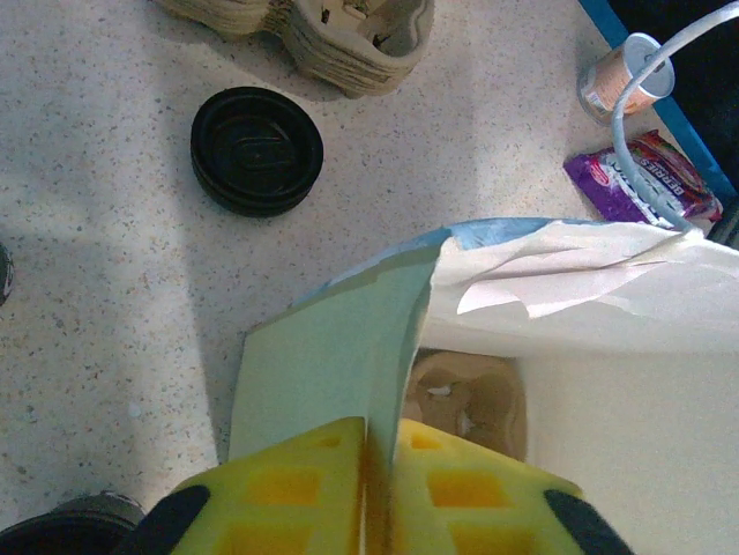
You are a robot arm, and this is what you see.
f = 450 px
Along the line the hand is pointing, how far ahead of the fingertips does the brown cup carrier at <360, 45> lie? In centimetres, please. Round it. Don't use digits.
Answer: twenty-eight centimetres
Are the gripper and the brown cup carrier at <360, 45> aligned to within 3.1 centimetres? (yes/no)
Answer: no
